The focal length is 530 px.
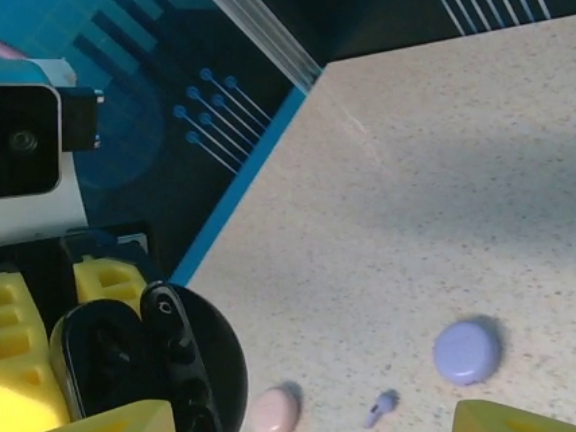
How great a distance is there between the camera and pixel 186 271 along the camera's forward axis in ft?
2.636

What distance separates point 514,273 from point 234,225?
0.439 metres

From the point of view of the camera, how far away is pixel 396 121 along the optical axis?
63.9 cm

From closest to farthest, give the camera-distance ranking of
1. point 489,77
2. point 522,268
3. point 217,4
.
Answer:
1. point 522,268
2. point 489,77
3. point 217,4

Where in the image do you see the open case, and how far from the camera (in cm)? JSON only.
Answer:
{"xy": [162, 366], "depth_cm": 13.6}

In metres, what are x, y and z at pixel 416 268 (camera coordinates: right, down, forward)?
(0.119, 0.049, 0.483)

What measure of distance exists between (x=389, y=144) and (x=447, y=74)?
109mm

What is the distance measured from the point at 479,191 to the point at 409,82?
23.6 centimetres

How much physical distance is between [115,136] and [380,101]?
0.377 m

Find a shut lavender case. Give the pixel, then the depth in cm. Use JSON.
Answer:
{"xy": [467, 350], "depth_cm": 37.8}

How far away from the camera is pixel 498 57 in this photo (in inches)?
22.73

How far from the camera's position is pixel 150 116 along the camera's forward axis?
0.787 m

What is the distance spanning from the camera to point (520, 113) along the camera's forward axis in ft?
1.657

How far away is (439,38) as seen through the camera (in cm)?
67.7

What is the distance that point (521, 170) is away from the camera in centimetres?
46.5

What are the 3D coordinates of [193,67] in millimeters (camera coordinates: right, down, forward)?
(-145, -226, 816)

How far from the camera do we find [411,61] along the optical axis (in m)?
0.694

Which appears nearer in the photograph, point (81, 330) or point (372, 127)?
point (81, 330)
